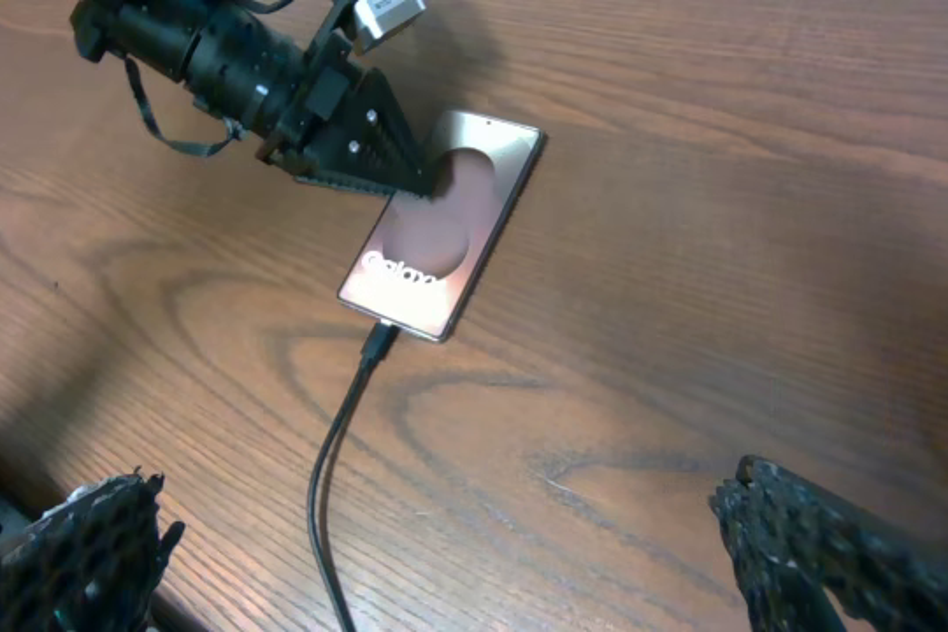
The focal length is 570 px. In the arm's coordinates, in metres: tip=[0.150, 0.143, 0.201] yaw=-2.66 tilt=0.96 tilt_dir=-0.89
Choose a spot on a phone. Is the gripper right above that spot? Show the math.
Phone: pixel (429, 244)
Spot straight below the gripper: (545, 588)
Gap right in the image: about -0.055 m
Gap up in the image: about 0.201 m
Image right, in the arm's axes = (cos(yaw), sin(yaw)) = (cos(-2.66), sin(-2.66)) = (-0.886, -0.463)
Image up, in the arm's axes = (-sin(yaw), cos(yaw)) = (0.463, -0.886)
Move = gap right * image right + gap up * image up = -0.055 * (-0.886, -0.463) + 0.201 * (0.463, -0.886) = (0.142, -0.153) m
Target = tip + move = (0.150, 0.143) + (0.142, -0.153) = (0.292, -0.010) m
Distance to move = sqrt(0.142^2 + (-0.153)^2) = 0.209 m
Lined up (within 0.02 m)? 0.209 >= 0.02, so no
